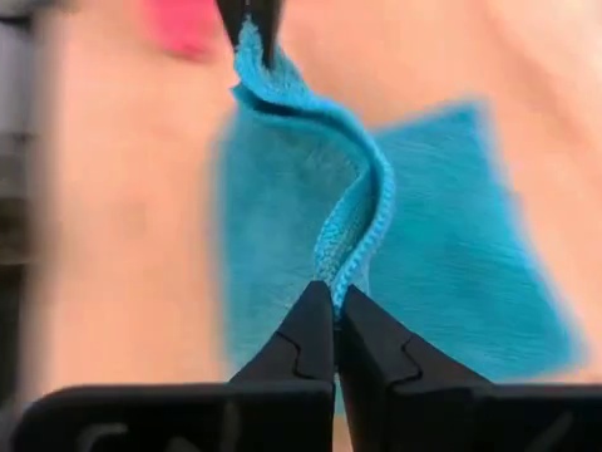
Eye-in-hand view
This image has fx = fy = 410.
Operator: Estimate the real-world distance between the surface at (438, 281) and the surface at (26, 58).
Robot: 38.4 centimeters.
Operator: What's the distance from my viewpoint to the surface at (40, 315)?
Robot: 24.1 centimeters.
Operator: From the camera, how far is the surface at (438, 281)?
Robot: 20.7 centimeters.
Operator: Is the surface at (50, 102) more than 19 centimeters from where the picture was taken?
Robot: Yes.
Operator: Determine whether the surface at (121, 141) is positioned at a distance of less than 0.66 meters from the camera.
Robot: Yes.
